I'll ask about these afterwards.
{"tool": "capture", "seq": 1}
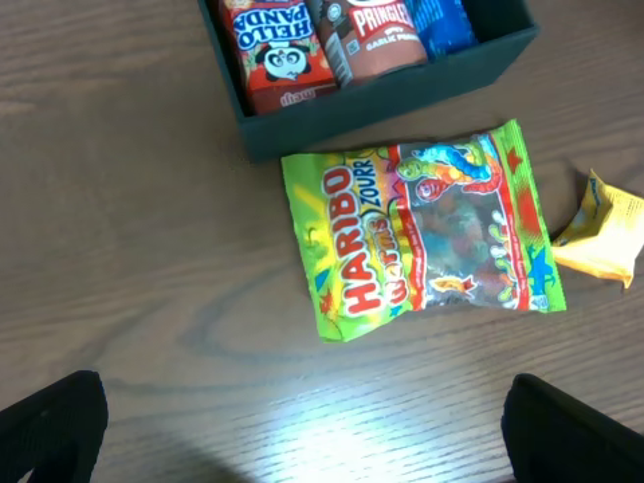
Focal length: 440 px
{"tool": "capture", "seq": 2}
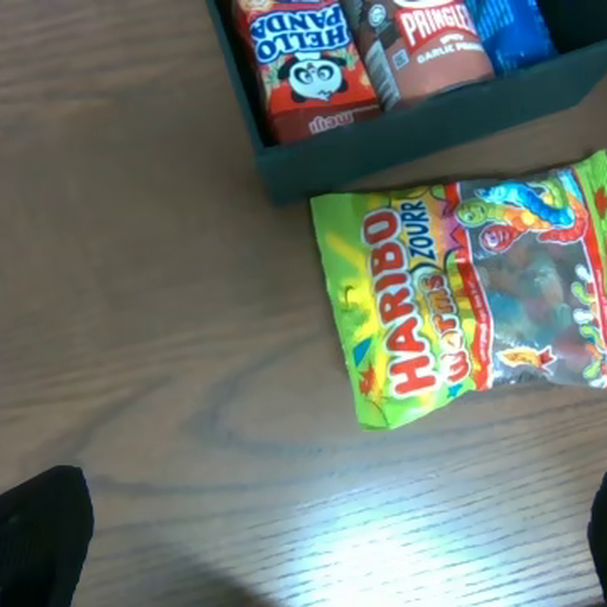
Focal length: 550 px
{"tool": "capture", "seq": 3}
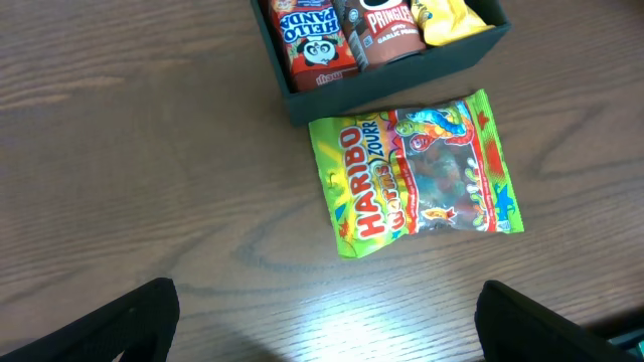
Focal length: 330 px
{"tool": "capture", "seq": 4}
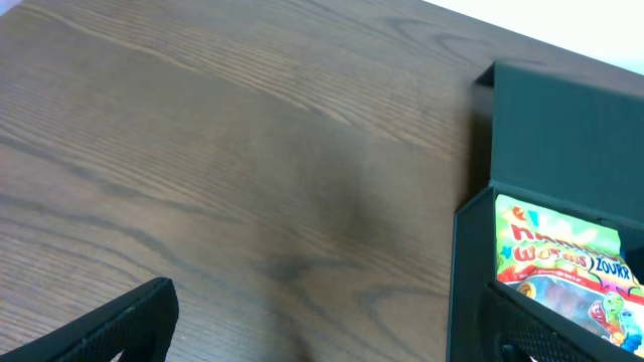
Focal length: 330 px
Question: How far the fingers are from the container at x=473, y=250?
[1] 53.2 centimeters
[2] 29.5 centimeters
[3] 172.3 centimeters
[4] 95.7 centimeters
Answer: [2]

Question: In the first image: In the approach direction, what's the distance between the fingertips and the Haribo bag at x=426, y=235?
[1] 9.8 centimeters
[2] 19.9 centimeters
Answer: [2]

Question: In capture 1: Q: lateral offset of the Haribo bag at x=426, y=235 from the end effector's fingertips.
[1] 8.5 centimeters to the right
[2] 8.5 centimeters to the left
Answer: [1]

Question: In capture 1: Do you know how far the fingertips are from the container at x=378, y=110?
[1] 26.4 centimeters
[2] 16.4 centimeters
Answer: [1]

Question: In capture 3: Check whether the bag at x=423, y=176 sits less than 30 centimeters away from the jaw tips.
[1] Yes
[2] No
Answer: [1]

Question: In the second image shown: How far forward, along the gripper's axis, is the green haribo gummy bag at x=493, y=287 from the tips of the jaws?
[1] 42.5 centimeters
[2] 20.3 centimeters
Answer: [2]

